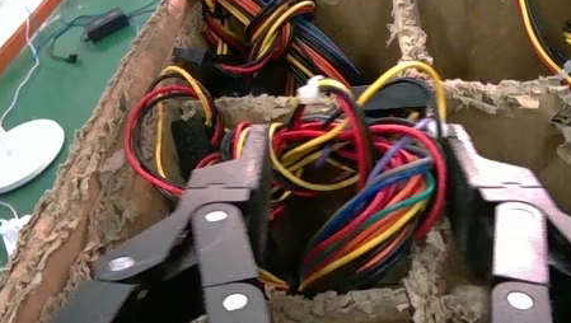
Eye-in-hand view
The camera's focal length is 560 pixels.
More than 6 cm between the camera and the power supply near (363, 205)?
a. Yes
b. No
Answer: a
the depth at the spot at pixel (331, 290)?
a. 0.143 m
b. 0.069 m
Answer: a
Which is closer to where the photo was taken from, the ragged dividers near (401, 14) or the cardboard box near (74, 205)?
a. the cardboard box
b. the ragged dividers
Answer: a
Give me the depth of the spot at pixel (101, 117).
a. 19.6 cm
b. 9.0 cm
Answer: a
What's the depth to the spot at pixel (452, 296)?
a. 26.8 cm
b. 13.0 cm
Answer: b
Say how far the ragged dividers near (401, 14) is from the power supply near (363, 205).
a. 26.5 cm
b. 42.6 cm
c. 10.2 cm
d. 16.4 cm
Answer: c
